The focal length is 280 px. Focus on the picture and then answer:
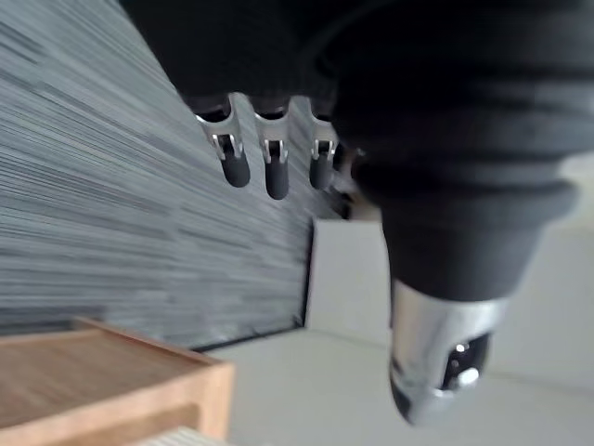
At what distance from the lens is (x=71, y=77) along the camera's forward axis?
1.933 ft

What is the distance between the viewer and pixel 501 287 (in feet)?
0.286

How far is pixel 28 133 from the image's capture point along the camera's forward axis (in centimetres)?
54.9

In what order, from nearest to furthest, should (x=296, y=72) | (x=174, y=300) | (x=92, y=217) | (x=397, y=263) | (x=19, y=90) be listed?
(x=296, y=72), (x=397, y=263), (x=19, y=90), (x=92, y=217), (x=174, y=300)

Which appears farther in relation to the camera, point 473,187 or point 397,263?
point 397,263

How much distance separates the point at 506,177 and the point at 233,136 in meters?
0.119

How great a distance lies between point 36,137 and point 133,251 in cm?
30.6

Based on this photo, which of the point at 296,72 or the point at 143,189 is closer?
the point at 296,72

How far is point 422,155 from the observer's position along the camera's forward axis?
70 mm

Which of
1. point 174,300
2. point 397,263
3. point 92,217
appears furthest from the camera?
point 174,300

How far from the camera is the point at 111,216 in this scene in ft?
2.229

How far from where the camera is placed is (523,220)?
7.2 cm

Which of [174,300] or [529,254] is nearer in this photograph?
[529,254]

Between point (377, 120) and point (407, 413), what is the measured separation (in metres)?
0.137

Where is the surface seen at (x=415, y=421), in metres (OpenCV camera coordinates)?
(0.053, 0.091, 0.135)

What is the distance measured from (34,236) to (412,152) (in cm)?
77.5

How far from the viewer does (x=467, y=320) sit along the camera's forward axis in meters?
0.094

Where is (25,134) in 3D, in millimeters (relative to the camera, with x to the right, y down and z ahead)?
(-547, -190, 546)

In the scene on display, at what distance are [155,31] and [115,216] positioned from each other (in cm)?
75.7

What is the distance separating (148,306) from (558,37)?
2.964ft

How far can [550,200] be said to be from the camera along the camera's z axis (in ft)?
0.225

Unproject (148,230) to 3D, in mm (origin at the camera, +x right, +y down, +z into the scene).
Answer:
(-417, -1, 748)

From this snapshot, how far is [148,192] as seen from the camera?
2.415 ft
